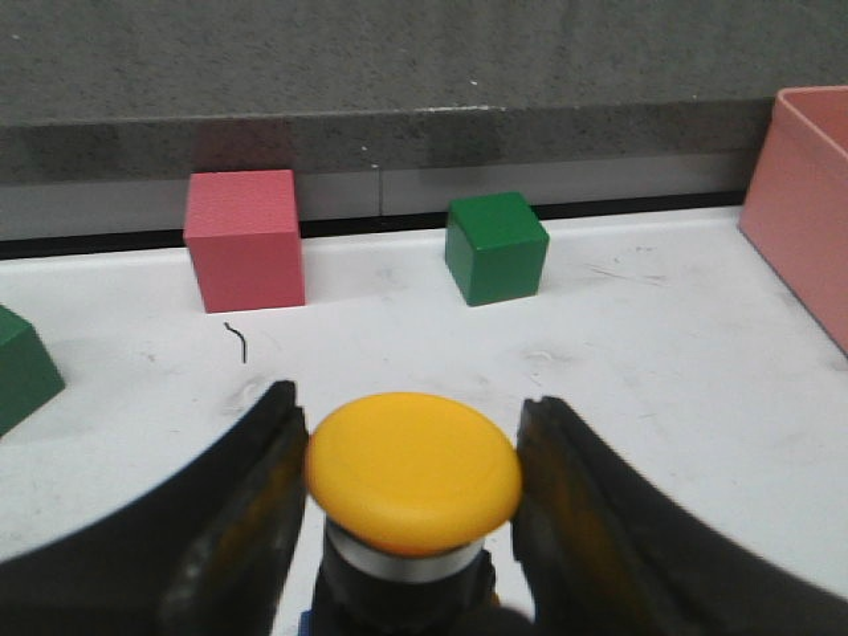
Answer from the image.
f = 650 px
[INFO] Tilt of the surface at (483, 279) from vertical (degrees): 1°
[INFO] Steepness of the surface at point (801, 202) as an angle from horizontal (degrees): 85°
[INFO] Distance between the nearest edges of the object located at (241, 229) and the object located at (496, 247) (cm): 9 cm
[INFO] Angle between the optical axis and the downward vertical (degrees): 43°
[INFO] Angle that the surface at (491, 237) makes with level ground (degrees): 4°
